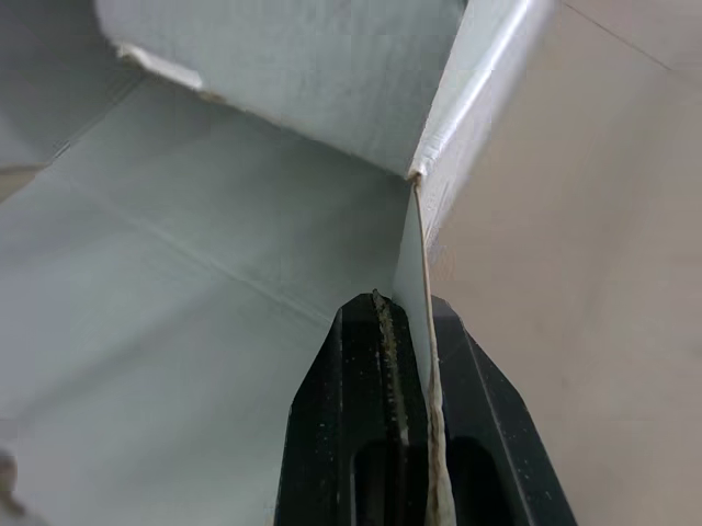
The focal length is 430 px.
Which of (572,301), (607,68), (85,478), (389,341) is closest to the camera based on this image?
(389,341)

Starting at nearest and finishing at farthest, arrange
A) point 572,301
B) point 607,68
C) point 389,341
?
point 389,341
point 572,301
point 607,68

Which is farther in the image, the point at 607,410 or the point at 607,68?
the point at 607,68

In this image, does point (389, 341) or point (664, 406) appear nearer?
point (389, 341)

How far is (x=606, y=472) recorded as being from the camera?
0.364ft

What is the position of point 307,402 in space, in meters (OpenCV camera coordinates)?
(-0.006, 0.021, 0.064)

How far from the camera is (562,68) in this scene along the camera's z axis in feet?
0.598

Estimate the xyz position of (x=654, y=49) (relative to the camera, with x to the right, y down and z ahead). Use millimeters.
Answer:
(134, -94, 189)

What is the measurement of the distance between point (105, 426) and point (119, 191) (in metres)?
0.080

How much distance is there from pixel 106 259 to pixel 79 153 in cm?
4.9

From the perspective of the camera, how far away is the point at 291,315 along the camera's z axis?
0.130 metres

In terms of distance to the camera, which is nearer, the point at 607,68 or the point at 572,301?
the point at 572,301

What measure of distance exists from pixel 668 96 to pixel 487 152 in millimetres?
90

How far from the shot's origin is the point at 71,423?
0.376 feet

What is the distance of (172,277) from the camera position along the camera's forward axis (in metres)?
0.136

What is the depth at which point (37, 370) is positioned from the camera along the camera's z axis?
0.121 meters

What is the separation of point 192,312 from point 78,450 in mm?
45

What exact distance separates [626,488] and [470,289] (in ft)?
0.213

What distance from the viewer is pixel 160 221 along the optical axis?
0.145m

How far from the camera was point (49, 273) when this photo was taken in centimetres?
13.6

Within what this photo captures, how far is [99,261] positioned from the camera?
138 millimetres

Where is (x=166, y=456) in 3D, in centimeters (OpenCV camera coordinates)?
(-4.8, 5.0, 11.1)

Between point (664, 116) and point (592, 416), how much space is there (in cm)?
12.9
